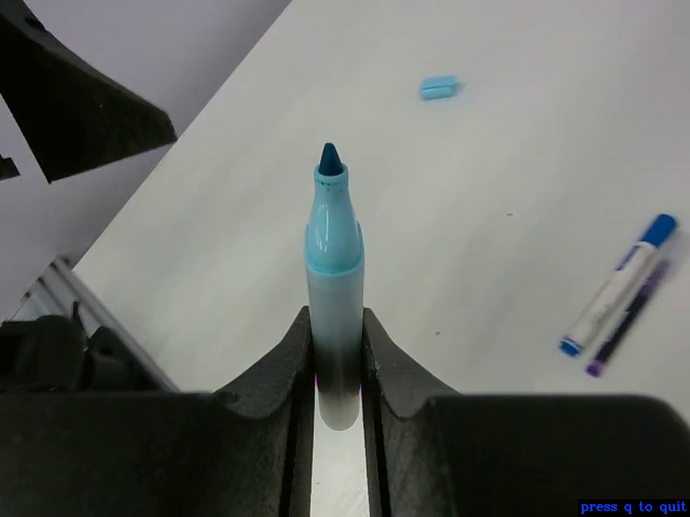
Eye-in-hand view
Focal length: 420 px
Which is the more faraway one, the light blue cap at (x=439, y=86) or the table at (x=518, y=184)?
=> light blue cap
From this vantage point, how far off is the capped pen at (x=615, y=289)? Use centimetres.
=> 33.8
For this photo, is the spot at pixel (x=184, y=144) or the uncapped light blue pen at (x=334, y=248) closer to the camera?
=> uncapped light blue pen at (x=334, y=248)
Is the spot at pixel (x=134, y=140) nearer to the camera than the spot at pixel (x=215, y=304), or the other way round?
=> spot at pixel (x=134, y=140)
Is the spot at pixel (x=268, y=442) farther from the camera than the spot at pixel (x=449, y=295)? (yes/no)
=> no
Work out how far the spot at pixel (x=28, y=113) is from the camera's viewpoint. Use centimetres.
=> 18.2
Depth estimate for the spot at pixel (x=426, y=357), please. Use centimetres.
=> 38.5
